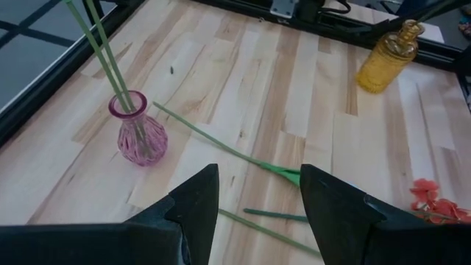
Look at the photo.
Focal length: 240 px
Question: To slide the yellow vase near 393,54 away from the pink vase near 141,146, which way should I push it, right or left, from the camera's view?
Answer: Right

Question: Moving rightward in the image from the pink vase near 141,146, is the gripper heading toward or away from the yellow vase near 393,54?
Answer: Toward

